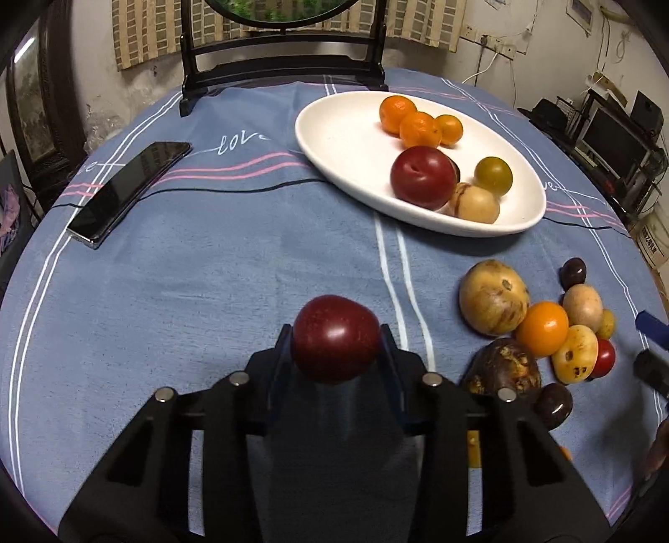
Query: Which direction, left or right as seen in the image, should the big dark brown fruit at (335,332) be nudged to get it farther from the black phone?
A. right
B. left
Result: A
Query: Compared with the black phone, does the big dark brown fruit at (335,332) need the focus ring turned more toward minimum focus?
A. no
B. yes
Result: B
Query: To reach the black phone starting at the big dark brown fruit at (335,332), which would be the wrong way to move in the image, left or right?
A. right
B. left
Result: A
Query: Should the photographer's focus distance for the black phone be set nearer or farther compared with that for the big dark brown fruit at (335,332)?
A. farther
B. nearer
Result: A
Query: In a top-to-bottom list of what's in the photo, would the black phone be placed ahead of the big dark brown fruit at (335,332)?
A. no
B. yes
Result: B
